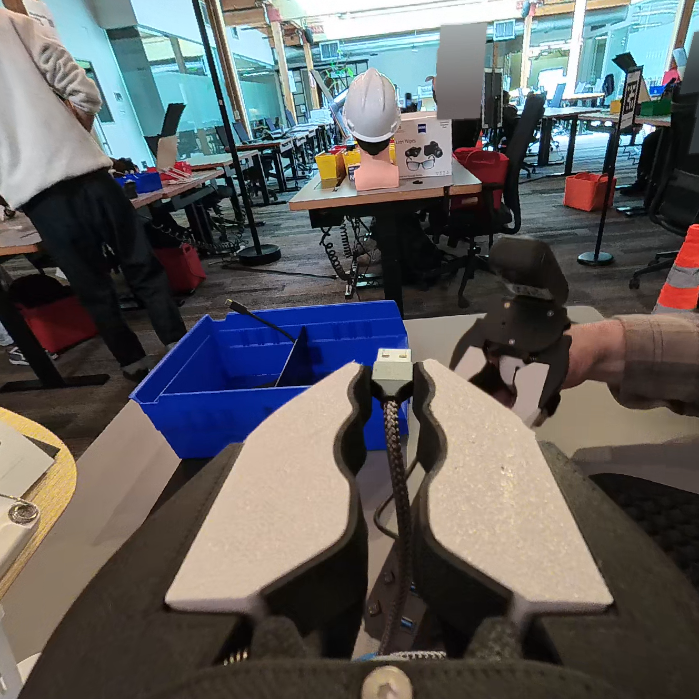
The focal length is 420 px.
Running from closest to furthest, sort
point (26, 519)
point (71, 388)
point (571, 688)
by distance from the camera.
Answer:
1. point (571, 688)
2. point (26, 519)
3. point (71, 388)

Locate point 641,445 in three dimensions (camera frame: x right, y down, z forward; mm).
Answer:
(322, 105, 422)

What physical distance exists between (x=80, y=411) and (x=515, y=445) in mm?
2435

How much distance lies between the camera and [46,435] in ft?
0.962

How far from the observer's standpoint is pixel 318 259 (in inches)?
151.64

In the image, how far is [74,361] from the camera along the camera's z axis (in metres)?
2.654

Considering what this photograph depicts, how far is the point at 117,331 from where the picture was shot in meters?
2.230

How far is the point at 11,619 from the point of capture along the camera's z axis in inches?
14.56

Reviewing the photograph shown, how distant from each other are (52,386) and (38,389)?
99 millimetres

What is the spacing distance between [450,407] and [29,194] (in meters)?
2.222

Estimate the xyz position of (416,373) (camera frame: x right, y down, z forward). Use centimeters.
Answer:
(2.0, 0.8, 12.1)

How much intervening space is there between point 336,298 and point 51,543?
2593 mm

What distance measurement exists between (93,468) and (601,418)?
2.034 ft

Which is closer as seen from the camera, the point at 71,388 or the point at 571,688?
the point at 571,688

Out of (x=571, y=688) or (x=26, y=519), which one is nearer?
(x=571, y=688)

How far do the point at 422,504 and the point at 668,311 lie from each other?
152.9 cm

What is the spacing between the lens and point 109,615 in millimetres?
60

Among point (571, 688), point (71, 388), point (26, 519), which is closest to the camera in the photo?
point (571, 688)

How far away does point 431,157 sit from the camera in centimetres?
192.0

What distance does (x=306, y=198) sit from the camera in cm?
185.7

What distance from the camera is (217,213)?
15.538 feet

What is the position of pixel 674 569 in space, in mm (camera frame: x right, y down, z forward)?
(52, 35, 58)

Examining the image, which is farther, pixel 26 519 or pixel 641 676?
pixel 26 519
